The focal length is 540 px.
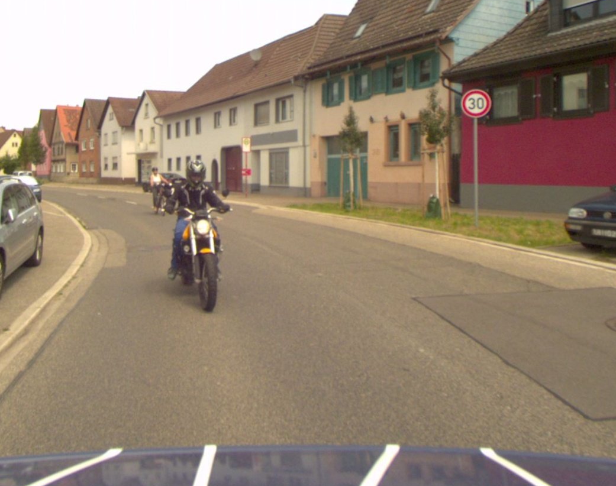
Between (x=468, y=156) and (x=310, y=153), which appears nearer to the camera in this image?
(x=468, y=156)

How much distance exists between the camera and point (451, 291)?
7648 mm

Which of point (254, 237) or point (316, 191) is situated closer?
point (254, 237)

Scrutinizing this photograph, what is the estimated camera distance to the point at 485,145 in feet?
60.0

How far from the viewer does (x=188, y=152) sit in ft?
131

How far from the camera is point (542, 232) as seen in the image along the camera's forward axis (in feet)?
41.8

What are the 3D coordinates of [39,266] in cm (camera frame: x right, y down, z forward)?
(-474, 44, 887)

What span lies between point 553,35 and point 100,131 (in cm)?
5318

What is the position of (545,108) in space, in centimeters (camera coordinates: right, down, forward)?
(648, -389, 1637)

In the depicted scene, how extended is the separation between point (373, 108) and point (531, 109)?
7.30 meters

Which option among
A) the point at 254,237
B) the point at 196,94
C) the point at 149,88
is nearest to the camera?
the point at 254,237

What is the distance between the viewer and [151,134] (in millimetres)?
46048

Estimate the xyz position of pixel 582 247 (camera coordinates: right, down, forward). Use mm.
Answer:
(4103, -4, 9377)

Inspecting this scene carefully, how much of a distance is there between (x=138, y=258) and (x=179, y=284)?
4071mm

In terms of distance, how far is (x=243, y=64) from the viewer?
3623 cm

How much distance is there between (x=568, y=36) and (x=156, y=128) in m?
36.6

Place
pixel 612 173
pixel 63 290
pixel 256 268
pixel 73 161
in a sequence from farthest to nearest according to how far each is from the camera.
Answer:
1. pixel 73 161
2. pixel 612 173
3. pixel 256 268
4. pixel 63 290

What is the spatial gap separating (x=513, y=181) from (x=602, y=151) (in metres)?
2.66

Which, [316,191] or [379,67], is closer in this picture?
[379,67]

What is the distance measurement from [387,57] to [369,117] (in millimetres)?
2685

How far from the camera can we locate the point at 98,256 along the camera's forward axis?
10.8m

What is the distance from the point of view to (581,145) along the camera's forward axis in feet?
51.9

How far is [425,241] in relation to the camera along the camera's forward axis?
12156 millimetres
